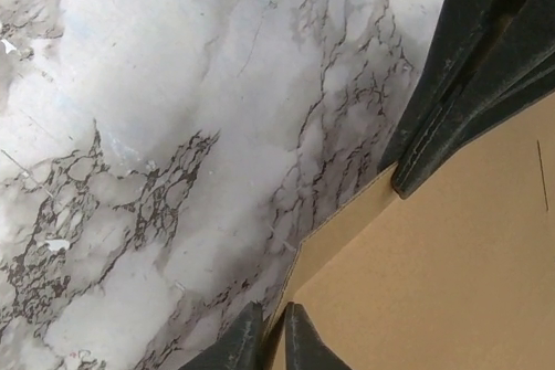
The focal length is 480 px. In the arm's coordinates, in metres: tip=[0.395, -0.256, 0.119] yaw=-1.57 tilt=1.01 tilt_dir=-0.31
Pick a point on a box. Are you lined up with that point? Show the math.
Box: pixel (431, 274)
Where the gripper would land if lowered straight down: (193, 302)
Offset right in the picture ≈ 0.103 m
Offset up in the picture ≈ 0.015 m
Picture right, in the arm's axes = (cos(yaw), sin(yaw)) = (cos(-1.57), sin(-1.57)) = (0.001, -1.000)
Picture up, in the arm's axes = (-sin(yaw), cos(yaw)) = (1.000, 0.001)
Move = offset right × picture right + offset up × picture up = 0.103 × (0.001, -1.000) + 0.015 × (1.000, 0.001) = (0.015, -0.103) m
Goal = tip + move = (0.395, -0.256) + (0.015, -0.103) = (0.410, -0.359) m
Distance to move = √(0.015² + (-0.103)²) = 0.104 m
Lined up (within 0.02 m)? 0.104 ≥ 0.02, so no
